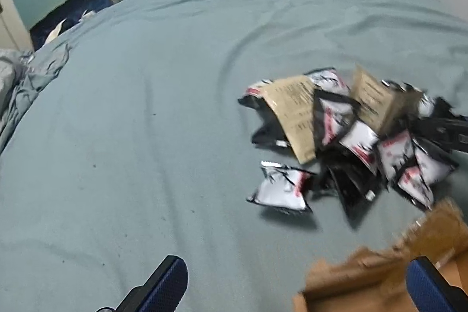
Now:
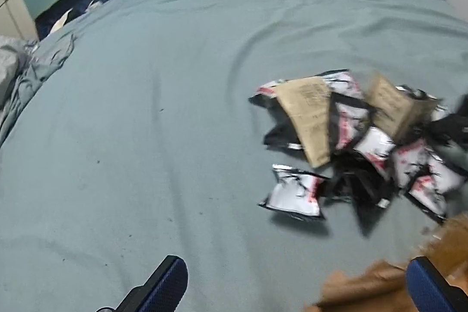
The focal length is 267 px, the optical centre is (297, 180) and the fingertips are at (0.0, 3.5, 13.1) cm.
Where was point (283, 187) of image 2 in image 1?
[270, 182]
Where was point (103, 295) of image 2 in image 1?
[102, 294]
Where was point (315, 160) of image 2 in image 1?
[302, 157]
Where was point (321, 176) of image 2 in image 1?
[308, 172]
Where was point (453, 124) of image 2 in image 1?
[429, 124]
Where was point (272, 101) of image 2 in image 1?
[259, 101]
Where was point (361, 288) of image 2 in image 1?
[345, 276]
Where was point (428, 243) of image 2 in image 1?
[409, 230]
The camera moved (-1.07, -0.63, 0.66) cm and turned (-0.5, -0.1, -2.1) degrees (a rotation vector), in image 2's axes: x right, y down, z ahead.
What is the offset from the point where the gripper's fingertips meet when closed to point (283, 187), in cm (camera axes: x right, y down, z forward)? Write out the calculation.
Match in image 1: (270, 182)
Lens distortion: too large to triangulate
Estimated depth ≈ 22.9 cm
Right of the camera = (x - centre x) × depth / focal length = (283 - 297) × 22.9 / 267 = -1.2 cm
Down from the camera = (y - centre y) × depth / focal length = (187 - 180) × 22.9 / 267 = 0.6 cm
Offset = (right, down, depth) - fingertips = (-1.2, 0.6, 22.9) - (0.0, 3.5, 13.1) = (-1.2, -2.9, 9.8) cm
Between the fingers? no
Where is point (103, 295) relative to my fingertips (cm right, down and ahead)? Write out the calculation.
Match in image 1: (102, 294)
Lens distortion: too large to triangulate
Estimated depth ≈ 19.2 cm
Right of the camera ≈ -19.1 cm
Down from the camera ≈ 11.2 cm
Offset = (right, down, depth) - fingertips = (-19.1, 11.2, 19.2) - (0.0, 3.5, 13.1) = (-19.1, 7.7, 6.1) cm
Between the fingers? no
